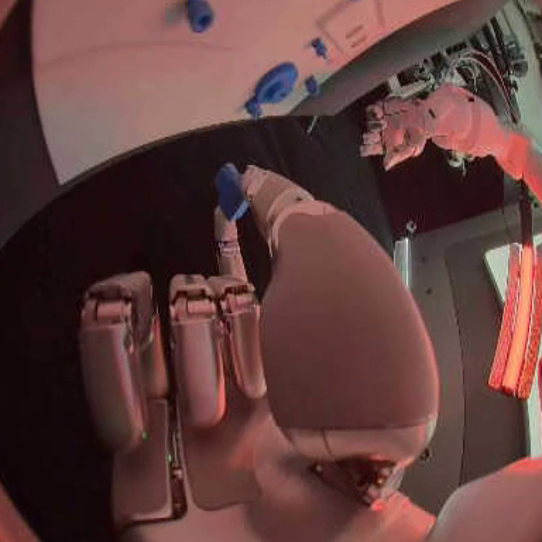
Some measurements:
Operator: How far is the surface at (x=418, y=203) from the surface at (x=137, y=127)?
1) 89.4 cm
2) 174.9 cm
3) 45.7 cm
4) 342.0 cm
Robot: 4
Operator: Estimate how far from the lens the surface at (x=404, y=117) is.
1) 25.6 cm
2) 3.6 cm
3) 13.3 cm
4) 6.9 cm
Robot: 1
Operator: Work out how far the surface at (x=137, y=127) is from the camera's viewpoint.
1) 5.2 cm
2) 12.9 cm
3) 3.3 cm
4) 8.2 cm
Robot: 2
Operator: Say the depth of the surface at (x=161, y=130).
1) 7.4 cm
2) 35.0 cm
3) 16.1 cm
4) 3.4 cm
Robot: 3
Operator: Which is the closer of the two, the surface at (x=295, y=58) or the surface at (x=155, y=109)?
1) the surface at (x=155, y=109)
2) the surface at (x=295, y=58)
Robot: 1
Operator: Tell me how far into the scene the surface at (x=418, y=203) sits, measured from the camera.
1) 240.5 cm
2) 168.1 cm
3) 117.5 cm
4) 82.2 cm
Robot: 1
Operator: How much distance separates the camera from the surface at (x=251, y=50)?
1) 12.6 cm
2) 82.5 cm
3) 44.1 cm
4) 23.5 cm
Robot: 1
